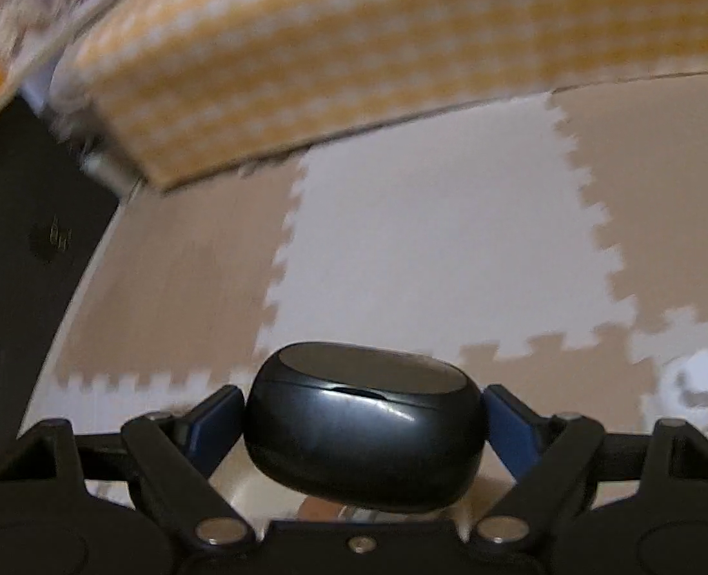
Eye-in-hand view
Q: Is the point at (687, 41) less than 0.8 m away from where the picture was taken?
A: Yes
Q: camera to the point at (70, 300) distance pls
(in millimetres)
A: The point at (70, 300) is at a depth of 555 mm.
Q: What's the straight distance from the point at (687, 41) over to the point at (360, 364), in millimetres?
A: distance from the point at (687, 41) to the point at (360, 364) is roughly 495 mm
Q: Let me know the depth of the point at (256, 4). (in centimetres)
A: The point at (256, 4) is at a depth of 38.5 cm.
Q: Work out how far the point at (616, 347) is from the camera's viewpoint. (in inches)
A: From the lens, the point at (616, 347) is about 11.0 in away.
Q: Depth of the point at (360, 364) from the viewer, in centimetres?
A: Measured from the camera, the point at (360, 364) is 13.5 cm away.
